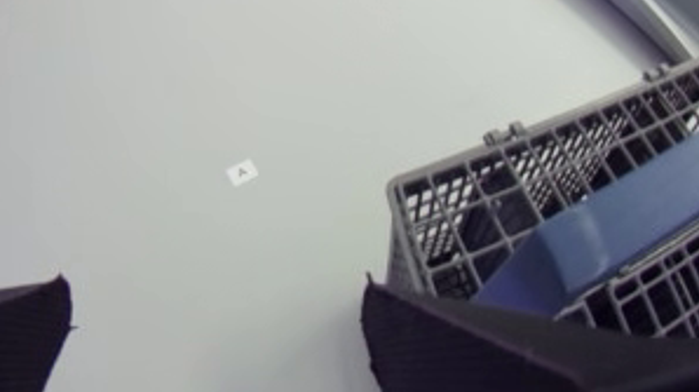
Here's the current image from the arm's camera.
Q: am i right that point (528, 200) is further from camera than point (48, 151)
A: no
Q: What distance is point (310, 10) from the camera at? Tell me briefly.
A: Approximately 425 millimeters.
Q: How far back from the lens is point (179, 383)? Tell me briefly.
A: Roughly 288 millimeters from the viewpoint.
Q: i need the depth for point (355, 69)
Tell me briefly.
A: Around 393 millimeters.
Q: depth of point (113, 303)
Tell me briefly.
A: The camera is 311 millimeters from point (113, 303).
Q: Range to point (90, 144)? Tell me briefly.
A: Roughly 368 millimeters.
